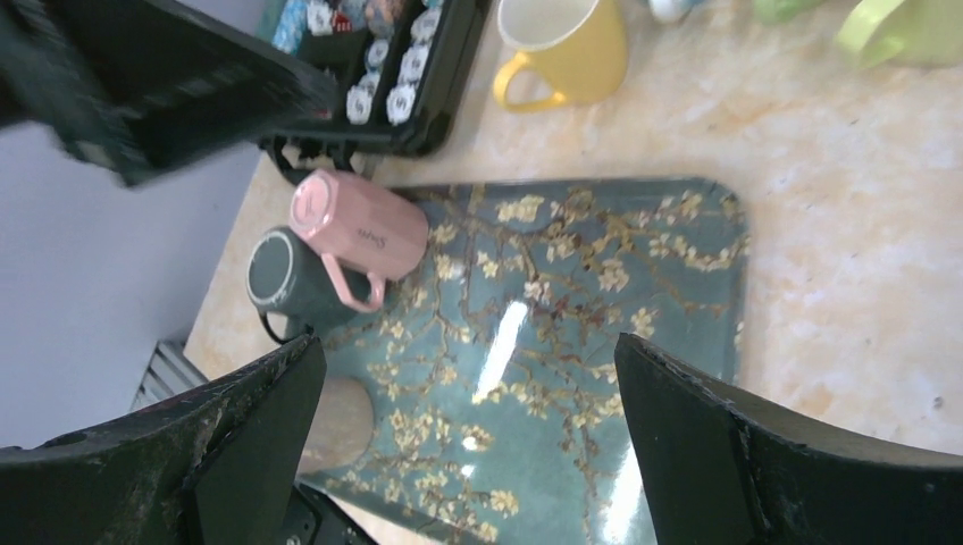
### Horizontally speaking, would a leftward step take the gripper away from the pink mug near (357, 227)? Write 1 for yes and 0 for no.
0

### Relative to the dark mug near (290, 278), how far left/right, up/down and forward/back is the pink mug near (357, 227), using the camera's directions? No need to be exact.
Right 7 cm, up 4 cm, back 3 cm

